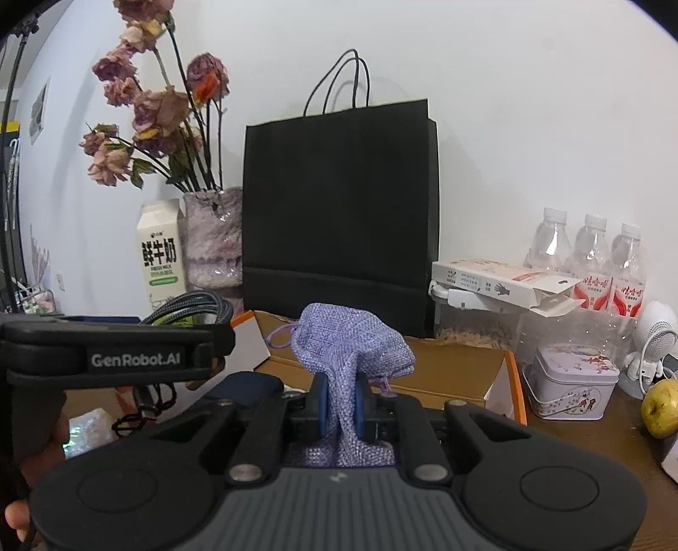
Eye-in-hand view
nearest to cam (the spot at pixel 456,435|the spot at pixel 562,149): spot at pixel 456,435
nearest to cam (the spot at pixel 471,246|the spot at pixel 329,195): spot at pixel 329,195
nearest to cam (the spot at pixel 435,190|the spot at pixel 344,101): spot at pixel 435,190
